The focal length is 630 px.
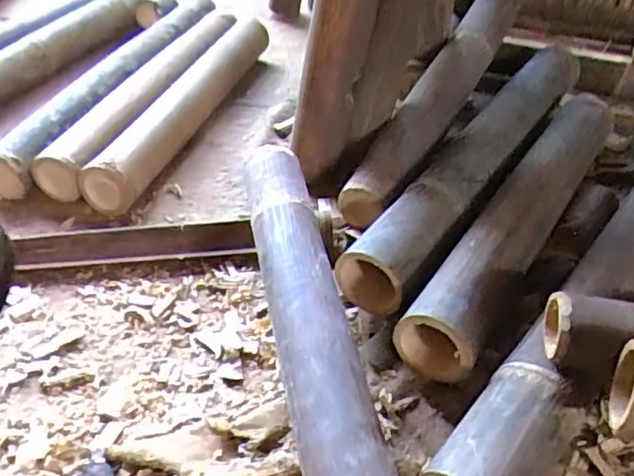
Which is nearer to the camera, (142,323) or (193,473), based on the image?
(193,473)

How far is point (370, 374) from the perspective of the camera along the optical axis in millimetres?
616

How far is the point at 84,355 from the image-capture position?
2.087ft

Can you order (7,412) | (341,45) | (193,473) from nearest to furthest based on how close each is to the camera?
1. (193,473)
2. (7,412)
3. (341,45)

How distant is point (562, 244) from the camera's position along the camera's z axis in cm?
71.6

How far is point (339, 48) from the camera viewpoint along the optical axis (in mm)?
743

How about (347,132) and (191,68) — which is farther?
(191,68)

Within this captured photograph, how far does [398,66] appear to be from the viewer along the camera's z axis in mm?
843

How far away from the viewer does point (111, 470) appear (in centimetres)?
52.9

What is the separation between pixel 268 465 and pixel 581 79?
0.749 meters

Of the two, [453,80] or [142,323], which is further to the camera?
[453,80]

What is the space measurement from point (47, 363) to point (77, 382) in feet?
0.131

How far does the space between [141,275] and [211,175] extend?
20.6 cm

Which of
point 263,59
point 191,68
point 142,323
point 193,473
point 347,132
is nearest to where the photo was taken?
point 193,473

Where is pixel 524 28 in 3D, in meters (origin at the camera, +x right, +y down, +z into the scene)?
(0.354, -0.357, 1.065)

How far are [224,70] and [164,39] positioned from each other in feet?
0.379

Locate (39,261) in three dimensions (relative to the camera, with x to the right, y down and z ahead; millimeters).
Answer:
(-321, 27, 725)

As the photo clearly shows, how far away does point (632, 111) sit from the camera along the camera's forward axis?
3.155ft

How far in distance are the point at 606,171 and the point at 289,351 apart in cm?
58.7

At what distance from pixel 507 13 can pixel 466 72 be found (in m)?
0.193

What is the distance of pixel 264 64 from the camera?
1.088 m

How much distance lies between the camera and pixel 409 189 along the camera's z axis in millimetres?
714

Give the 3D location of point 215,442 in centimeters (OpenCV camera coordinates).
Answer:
(-9.1, 18.2, 55.9)
